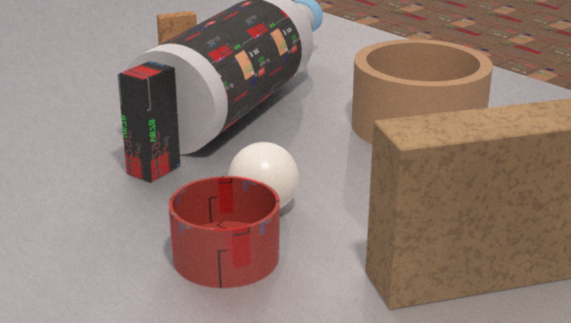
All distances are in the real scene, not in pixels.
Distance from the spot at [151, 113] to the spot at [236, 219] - 3.5 inches
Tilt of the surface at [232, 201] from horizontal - 89 degrees
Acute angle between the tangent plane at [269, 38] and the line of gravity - 37 degrees
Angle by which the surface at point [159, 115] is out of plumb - 0 degrees
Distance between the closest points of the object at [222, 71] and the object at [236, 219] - 3.2 inches
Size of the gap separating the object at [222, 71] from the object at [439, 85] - 2.0 inches
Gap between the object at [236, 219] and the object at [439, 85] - 5.3 inches
